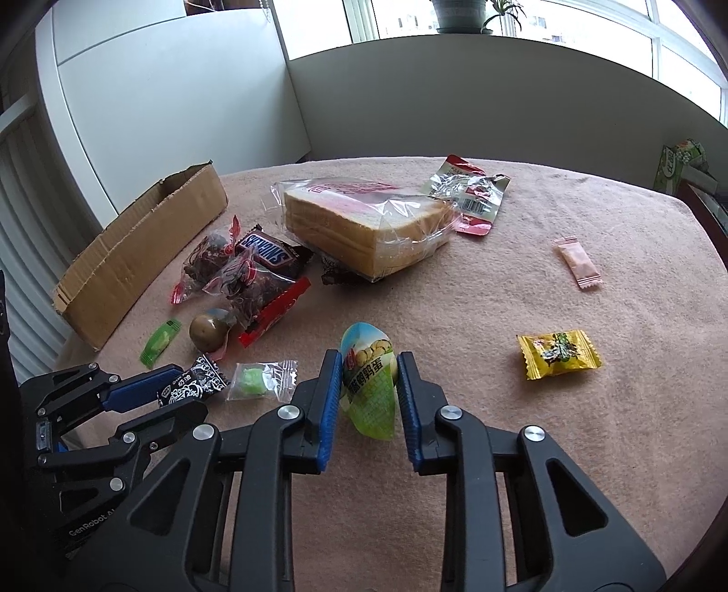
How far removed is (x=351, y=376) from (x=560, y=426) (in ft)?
0.335

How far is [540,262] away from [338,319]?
0.473 ft

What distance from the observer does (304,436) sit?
2.85 inches

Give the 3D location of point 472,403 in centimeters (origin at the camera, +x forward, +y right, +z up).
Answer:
(11.6, 5.0, -5.4)

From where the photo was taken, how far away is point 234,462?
0.203 ft

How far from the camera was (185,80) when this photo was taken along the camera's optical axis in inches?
14.32

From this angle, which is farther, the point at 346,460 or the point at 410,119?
the point at 410,119

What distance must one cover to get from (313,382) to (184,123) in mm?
591

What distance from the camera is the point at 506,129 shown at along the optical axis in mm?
578

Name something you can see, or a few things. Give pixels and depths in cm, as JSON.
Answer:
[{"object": "green sweet", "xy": [260, 380], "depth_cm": 13.9}, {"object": "pink sachet", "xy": [578, 264], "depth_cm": 15.4}, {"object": "yellow candy", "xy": [558, 355], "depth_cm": 11.0}, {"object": "silver-red bag", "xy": [473, 194], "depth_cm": 21.8}]

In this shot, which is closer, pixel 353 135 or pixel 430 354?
pixel 430 354

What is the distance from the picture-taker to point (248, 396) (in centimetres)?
13.8

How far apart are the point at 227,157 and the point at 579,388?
702mm

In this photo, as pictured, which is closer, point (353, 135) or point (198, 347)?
point (198, 347)

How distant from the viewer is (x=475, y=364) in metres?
0.130

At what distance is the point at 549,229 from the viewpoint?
7.45 inches

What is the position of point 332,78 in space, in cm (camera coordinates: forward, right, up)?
(62.7, -9.2, 58.9)

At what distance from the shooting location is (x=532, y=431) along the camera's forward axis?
65 millimetres
